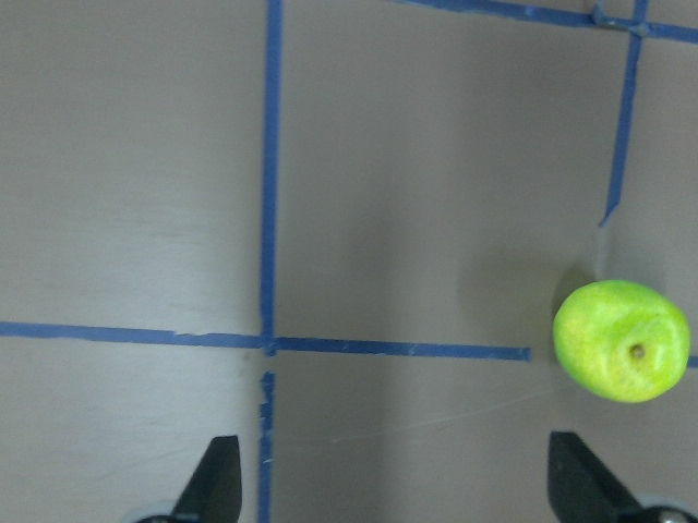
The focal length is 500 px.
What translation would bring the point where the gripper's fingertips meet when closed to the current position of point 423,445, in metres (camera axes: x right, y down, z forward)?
(0.041, 0.082, 0.223)

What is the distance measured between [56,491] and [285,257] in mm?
240

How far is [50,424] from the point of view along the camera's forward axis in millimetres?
355

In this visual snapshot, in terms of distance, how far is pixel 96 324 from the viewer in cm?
34.7

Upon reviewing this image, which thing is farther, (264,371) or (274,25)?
(264,371)

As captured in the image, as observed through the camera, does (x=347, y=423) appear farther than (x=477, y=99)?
Yes

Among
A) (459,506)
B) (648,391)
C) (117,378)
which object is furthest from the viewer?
(459,506)

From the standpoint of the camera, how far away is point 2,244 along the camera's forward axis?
0.332 m

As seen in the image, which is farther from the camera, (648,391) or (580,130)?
(580,130)

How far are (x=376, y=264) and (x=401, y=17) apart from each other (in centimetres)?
16.5

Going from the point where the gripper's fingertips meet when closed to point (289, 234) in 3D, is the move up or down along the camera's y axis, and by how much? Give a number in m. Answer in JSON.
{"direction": "up", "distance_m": 0.076}

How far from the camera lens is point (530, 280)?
370mm

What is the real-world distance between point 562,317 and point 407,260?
0.367ft

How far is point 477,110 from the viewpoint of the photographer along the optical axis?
0.346 meters

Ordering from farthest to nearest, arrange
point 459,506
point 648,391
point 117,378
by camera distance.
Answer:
point 459,506 → point 117,378 → point 648,391

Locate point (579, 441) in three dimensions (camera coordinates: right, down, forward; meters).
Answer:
(0.061, 0.049, 0.136)

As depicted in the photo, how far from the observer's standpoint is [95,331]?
0.347 m

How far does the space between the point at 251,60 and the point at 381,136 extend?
98 mm

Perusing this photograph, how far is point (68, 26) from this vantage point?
0.314 metres

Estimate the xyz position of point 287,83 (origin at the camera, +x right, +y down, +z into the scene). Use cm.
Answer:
(-4.4, -11.7, 33.2)

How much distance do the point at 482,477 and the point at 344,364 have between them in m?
0.145

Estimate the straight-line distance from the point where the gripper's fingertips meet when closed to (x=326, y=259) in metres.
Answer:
0.204

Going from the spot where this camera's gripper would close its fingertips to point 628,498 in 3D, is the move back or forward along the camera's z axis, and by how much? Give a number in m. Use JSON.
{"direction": "back", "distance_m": 0.050}

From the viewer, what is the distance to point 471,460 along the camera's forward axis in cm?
38.9

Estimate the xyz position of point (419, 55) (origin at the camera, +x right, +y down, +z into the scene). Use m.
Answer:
(0.044, -0.137, 0.337)

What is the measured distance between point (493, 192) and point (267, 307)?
7.04 inches

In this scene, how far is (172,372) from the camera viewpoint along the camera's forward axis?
357 millimetres
